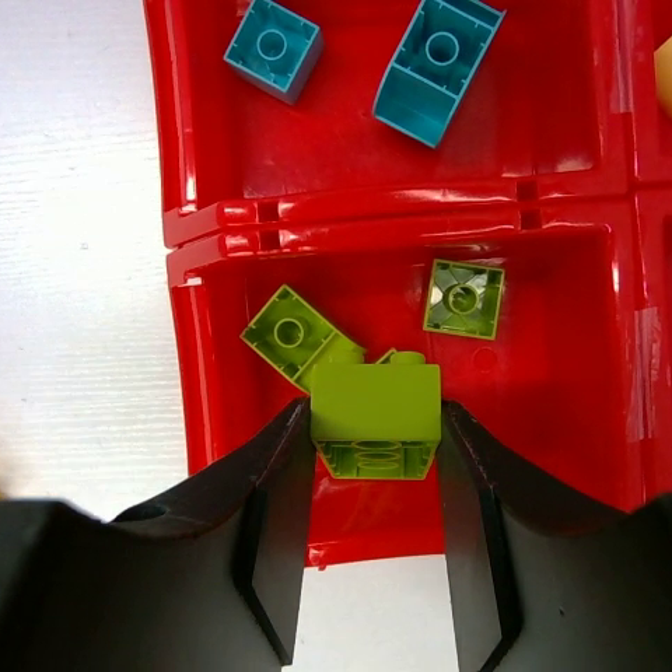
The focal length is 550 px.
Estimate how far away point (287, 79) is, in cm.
24.3
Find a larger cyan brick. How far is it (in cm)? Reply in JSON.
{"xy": [438, 67], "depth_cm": 21.6}
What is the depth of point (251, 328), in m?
0.24
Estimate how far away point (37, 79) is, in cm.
26.3
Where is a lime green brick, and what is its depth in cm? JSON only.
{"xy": [377, 399], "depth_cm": 13.4}
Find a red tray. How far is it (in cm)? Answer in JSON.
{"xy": [401, 210], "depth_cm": 18.5}
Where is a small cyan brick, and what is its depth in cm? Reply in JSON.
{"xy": [272, 46], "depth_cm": 23.9}
